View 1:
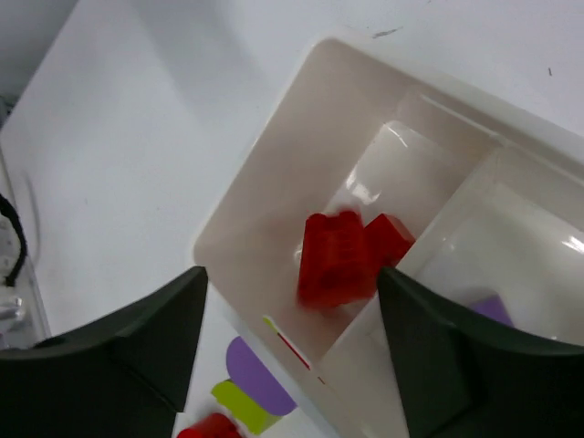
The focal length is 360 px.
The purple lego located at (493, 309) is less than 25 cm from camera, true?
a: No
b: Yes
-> b
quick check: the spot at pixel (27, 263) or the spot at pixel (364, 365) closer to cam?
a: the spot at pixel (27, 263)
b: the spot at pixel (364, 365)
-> b
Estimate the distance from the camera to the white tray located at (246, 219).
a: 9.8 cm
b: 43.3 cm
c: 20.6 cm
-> c
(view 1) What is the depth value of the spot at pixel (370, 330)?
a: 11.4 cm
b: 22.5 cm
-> b
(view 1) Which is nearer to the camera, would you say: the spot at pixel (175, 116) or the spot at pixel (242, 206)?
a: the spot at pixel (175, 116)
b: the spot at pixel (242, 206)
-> b
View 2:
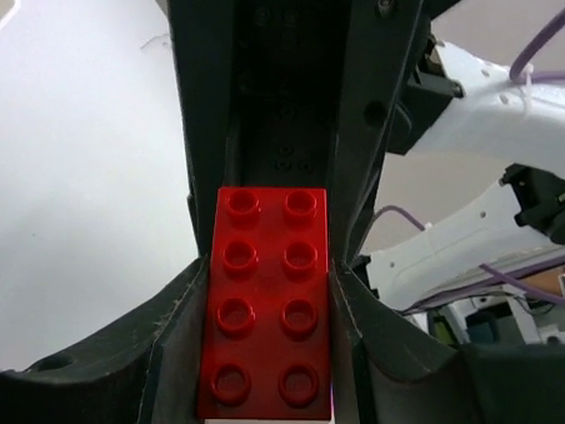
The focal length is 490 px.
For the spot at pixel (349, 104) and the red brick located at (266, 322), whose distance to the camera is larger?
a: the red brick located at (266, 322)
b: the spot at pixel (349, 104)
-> b
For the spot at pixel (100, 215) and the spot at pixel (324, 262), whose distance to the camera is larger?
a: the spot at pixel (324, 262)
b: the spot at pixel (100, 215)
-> b
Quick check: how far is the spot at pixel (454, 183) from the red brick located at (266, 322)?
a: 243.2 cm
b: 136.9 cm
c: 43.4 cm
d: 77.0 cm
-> d
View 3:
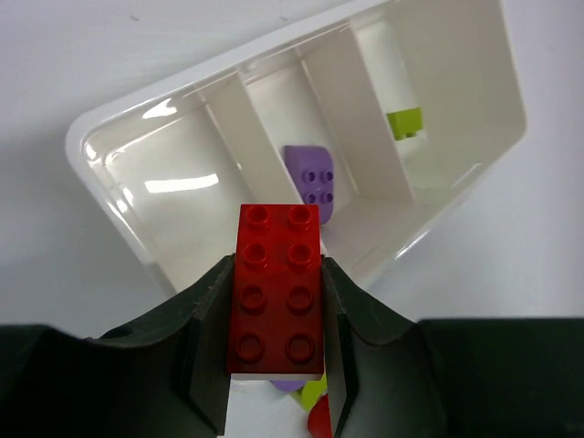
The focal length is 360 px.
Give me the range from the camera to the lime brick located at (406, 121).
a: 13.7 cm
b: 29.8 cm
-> b
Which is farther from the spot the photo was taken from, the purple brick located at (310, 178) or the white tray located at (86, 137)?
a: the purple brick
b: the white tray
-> a
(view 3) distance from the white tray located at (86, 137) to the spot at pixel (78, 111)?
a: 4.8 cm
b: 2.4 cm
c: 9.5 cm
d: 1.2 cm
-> c
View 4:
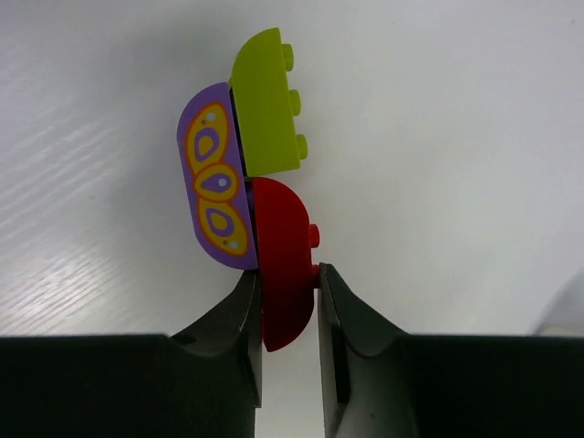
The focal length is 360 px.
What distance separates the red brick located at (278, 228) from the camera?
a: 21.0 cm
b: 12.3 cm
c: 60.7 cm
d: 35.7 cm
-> b
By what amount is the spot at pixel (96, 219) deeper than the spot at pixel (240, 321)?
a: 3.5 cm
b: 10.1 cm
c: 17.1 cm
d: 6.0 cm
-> d
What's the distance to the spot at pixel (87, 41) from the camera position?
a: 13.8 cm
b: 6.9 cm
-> a
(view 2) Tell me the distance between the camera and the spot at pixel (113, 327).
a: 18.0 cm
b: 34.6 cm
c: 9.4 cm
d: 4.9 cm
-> c
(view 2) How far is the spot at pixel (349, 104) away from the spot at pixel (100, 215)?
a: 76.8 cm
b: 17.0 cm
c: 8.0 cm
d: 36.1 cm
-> d
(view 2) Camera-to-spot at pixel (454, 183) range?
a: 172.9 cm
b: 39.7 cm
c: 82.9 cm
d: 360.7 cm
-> c
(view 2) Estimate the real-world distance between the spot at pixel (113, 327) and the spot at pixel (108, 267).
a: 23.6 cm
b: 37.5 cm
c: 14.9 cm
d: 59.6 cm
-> b
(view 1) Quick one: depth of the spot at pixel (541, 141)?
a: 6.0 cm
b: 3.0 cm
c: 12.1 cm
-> c
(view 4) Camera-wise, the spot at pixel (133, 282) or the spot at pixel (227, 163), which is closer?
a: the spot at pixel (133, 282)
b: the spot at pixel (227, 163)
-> b
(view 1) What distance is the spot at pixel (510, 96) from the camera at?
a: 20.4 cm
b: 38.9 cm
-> a
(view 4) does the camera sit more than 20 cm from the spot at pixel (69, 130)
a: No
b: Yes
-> a
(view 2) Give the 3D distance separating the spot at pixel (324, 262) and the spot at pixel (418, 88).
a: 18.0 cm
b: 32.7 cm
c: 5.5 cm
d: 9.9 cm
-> a
